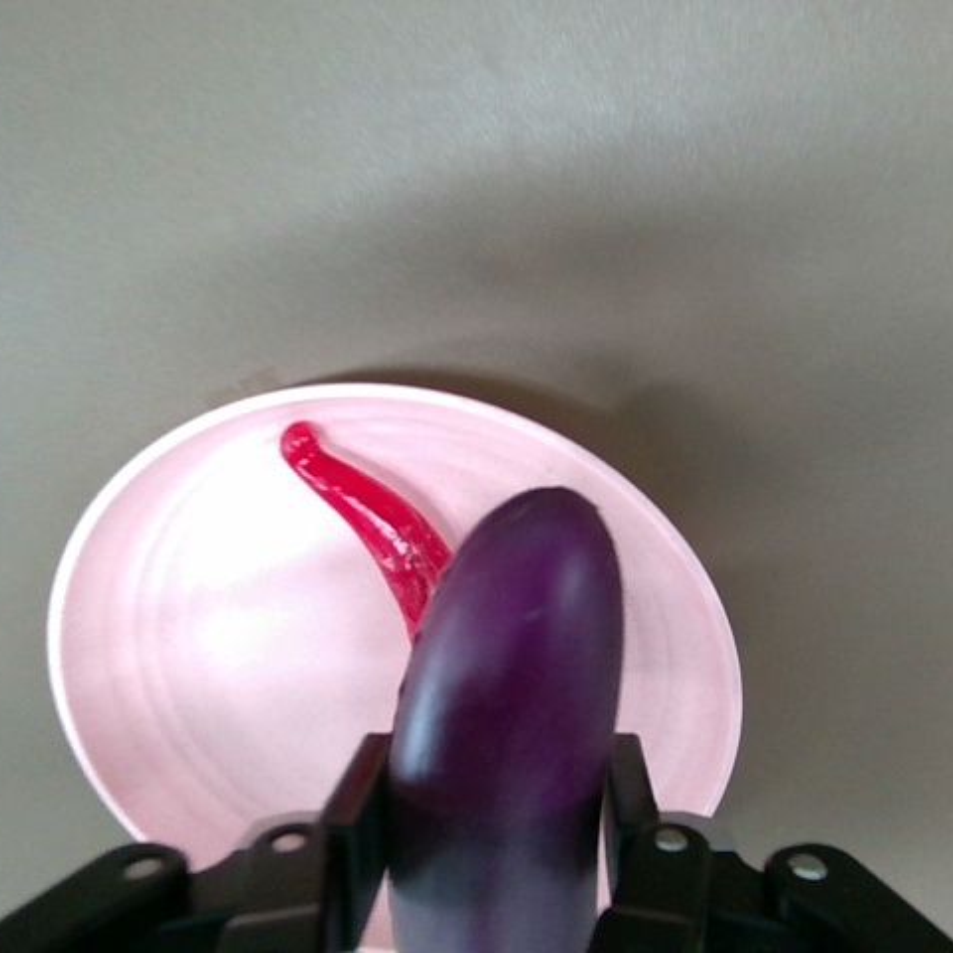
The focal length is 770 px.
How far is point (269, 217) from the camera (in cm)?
19.7
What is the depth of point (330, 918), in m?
0.099
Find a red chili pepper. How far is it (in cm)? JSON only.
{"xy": [408, 546], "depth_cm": 21.8}
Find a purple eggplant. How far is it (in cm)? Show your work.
Position in the image: (505, 729)
Edge pixels: (397, 711), (612, 734)
Span in the image = √((612 − 397)² + (734 − 711)²) = 216 px
Real span ≈ 3.9 cm
Distance = focal length × real span / span in the image = 770 × 3.9 / 216 = 13.9 cm
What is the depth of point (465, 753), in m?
0.130
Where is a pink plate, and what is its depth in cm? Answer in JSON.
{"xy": [231, 650], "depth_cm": 23.5}
